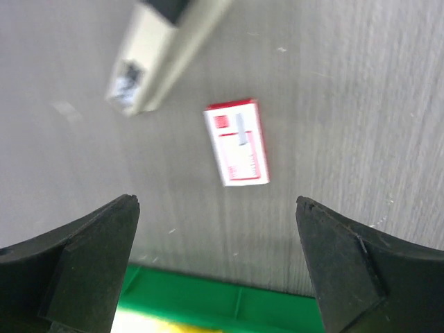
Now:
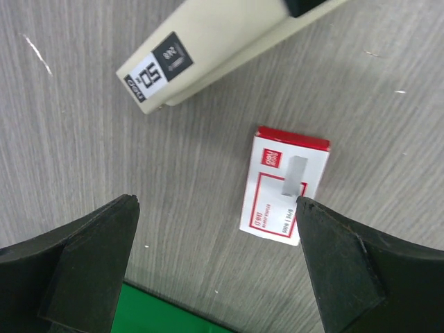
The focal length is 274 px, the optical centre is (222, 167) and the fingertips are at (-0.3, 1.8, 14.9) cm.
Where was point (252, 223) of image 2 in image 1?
[230, 176]
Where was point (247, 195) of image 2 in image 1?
[218, 155]
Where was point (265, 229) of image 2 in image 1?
[241, 178]
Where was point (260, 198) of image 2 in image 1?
[227, 154]
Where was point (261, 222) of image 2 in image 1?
[235, 173]
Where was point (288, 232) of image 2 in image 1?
[257, 173]
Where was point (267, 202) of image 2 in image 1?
[232, 155]
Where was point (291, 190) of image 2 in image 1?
[243, 139]
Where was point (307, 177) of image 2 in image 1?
[248, 126]
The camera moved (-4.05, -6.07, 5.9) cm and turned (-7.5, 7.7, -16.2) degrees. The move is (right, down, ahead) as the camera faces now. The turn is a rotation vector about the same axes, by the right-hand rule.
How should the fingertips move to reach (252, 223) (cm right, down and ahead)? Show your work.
In image 1: (230, 176)
Lens distortion: small
Corrected for the turn = (230, 176) rotated by (7.5, -7.7, 16.2) degrees = (196, 137)
Disparity in y = 137 − 223 = -86 px
Pixels from centre = 137 − 167 = -30 px
Depth = (focal length × move down − pixels from centre × move ahead) / disparity = (274 × (-6.07) − (-30) × 5.9) / (-86) = (-1663.18 − (-177)) / (-86) = -1486.18 / (-86) = 17.3 cm
Right of the camera = (x − centre x) × depth / focal length = (252 − 222) × 17.3 / 274 = 1.9 cm
Down from the camera = (y − centre y) × depth / focal length = (223 − 167) × 17.3 / 274 = 3.5 cm
Offset = (right, down, depth) − fingertips = (1.9, 3.5, 17.3) − (-0.3, 1.8, 14.9) = (2.2, 1.7, 2.4) cm
Between the fingers? no
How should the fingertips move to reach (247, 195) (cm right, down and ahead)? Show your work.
In image 1: (218, 155)
Lens distortion: small
Corrected for the turn = (218, 155) rotated by (7.5, -7.7, 16.2) degrees = (190, 113)
Disparity in y = 113 − 195 = -82 px
Pixels from centre = 113 − 167 = -54 px
Depth = (focal length × move down − pixels from centre × move ahead) / disparity = (274 × (-6.07) − (-54) × 5.9) / (-82) = (-1663.18 − (-318.6)) / (-82) = -1344.58 / (-82) = 16.4 cm
Right of the camera = (x − centre x) × depth / focal length = (247 − 222) × 16.4 / 274 = 1.5 cm
Down from the camera = (y − centre y) × depth / focal length = (195 − 167) × 16.4 / 274 = 1.7 cm
Offset = (right, down, depth) − fingertips = (1.5, 1.7, 16.4) − (-0.3, 1.8, 14.9) = (1.8, -0.1, 1.5) cm
Between the fingers? maybe
